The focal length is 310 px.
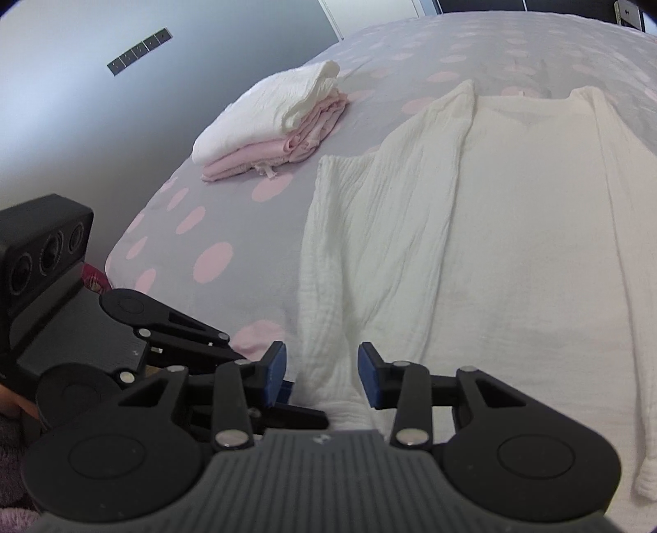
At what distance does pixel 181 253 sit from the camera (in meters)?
0.468

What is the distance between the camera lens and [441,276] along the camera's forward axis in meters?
0.243

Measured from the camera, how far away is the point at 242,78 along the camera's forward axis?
166.3cm

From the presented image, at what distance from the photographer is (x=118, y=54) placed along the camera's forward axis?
103.2 cm

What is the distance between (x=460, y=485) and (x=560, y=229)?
0.264 meters

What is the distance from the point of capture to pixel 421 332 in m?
0.222

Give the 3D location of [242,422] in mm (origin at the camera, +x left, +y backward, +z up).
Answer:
(18, -61, -33)

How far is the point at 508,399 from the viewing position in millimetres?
70

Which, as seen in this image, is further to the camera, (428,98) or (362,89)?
(362,89)

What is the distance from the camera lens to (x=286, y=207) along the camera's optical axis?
401 millimetres

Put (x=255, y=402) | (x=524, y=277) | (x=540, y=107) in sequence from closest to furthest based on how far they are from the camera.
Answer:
(x=255, y=402), (x=524, y=277), (x=540, y=107)

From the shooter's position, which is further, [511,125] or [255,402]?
[511,125]

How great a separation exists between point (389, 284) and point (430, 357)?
77 mm

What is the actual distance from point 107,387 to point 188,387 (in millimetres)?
64

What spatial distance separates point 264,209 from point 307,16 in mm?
2478

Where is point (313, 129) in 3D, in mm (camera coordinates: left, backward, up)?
(17, -453, 236)

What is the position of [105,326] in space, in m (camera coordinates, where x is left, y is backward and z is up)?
(0.123, -0.138, -0.028)

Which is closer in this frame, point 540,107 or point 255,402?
point 255,402

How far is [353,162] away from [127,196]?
1.523 meters

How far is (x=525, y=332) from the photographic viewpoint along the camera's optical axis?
18.4 cm

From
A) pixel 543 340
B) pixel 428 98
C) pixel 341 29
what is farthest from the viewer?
pixel 341 29

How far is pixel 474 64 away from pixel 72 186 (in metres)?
1.736

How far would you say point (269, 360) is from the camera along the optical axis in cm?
10.7
